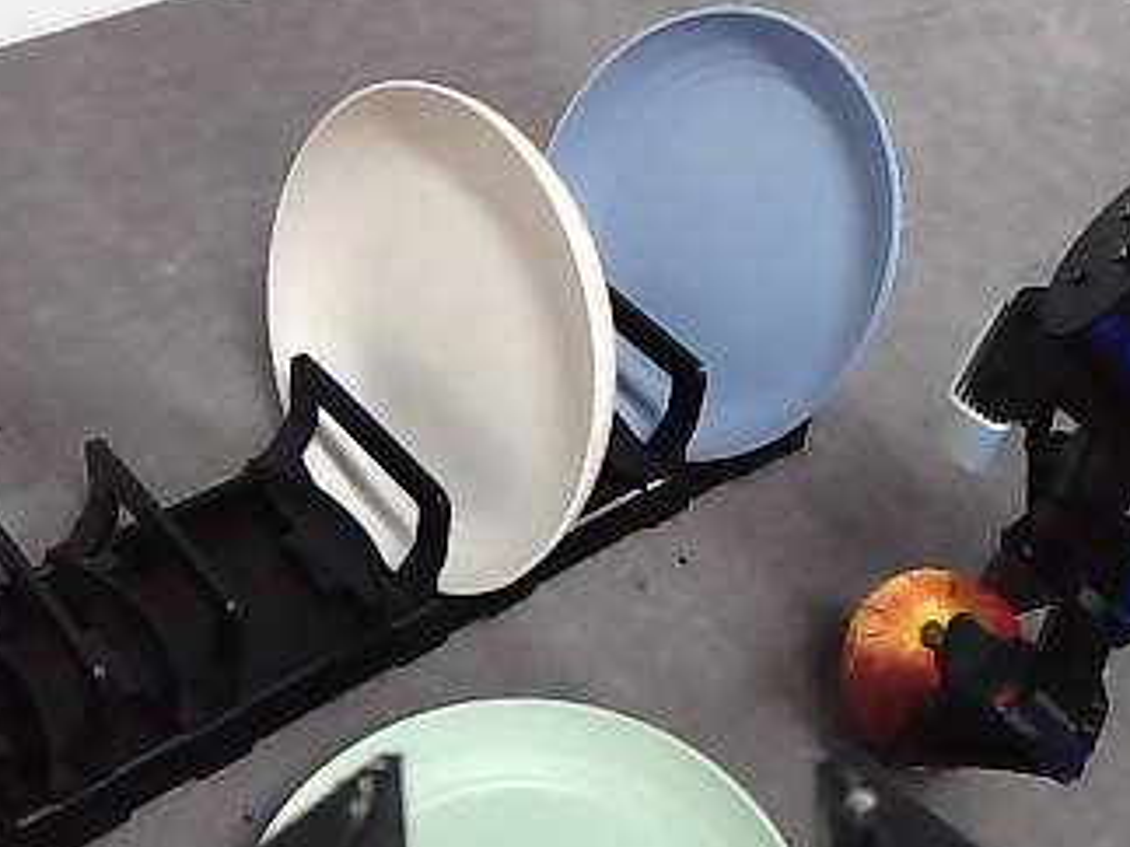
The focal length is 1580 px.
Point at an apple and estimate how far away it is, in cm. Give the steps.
Location: (904, 621)
Endpoints: (844, 699), (979, 583)
Size in the image = sqrt((979 - 844)^2 + (699 - 583)^2) = 178 px
True size ≈ 7.0 cm
Distance = focal length * true size / size in the image = 1580 * 7.0 / 178 = 62.1 cm
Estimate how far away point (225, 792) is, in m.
0.595
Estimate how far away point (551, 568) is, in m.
0.673
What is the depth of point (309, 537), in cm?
66.2
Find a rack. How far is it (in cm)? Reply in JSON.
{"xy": [85, 677], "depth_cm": 55.0}
